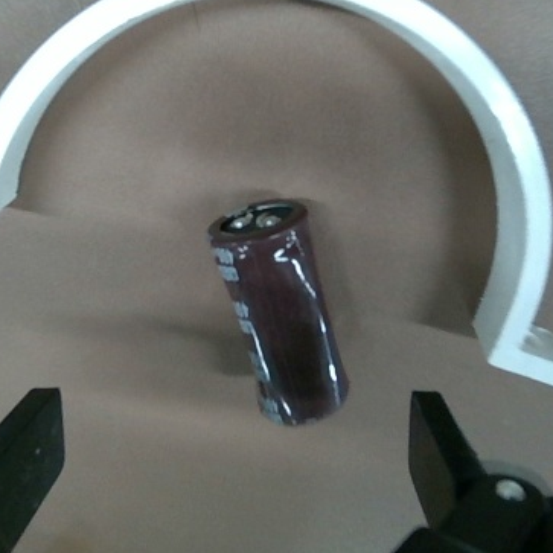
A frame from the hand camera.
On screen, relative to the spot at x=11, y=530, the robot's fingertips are higher.
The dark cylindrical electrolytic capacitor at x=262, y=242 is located 5.2 centimetres from the end effector's fingertips.
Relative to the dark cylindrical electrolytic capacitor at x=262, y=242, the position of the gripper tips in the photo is lower.
